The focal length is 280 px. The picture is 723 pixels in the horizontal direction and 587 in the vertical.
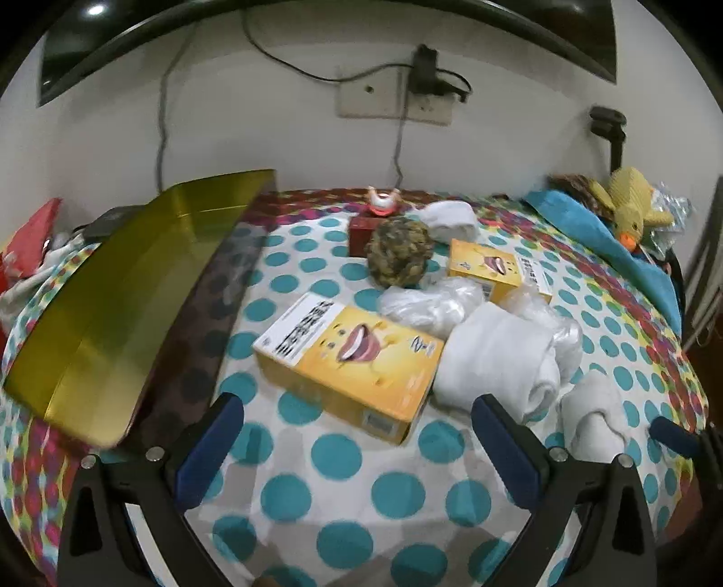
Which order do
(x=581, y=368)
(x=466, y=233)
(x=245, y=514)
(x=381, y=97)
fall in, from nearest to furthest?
1. (x=245, y=514)
2. (x=581, y=368)
3. (x=466, y=233)
4. (x=381, y=97)

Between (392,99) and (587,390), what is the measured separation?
1.342ft

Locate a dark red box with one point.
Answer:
(361, 230)

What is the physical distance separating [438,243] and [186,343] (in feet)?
0.813

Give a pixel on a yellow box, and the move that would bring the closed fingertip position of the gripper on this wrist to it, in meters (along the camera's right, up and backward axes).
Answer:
(348, 361), offset (-0.004, 0.011, 0.001)

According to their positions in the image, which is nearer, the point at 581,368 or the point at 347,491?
the point at 347,491

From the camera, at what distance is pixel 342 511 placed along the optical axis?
10.0 centimetres

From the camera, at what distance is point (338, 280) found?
0.224 metres

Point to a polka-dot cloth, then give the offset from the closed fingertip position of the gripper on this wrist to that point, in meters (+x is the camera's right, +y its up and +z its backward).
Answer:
(343, 456), offset (-0.006, -0.035, 0.010)

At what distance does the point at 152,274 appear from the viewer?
0.727 feet

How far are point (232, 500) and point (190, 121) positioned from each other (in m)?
0.469

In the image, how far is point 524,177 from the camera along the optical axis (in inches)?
15.86

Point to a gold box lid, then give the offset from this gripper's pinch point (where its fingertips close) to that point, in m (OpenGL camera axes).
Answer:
(121, 289), offset (-0.234, 0.057, -0.072)

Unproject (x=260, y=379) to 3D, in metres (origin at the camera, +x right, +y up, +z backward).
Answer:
(-0.056, -0.040, -0.152)

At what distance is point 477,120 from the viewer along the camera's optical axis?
0.335 metres

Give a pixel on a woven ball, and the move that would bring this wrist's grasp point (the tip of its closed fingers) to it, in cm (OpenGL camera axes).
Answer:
[400,254], offset (3.1, 7.4, -5.9)

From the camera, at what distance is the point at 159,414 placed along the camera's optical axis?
0.287ft

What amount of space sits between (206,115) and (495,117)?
45.5 centimetres

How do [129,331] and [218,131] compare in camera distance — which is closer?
[129,331]

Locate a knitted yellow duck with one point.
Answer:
[630, 208]

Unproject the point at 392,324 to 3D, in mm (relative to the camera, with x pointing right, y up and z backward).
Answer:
(19, -7, -147)

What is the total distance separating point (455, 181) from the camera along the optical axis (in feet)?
1.342

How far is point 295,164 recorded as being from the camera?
0.371 m
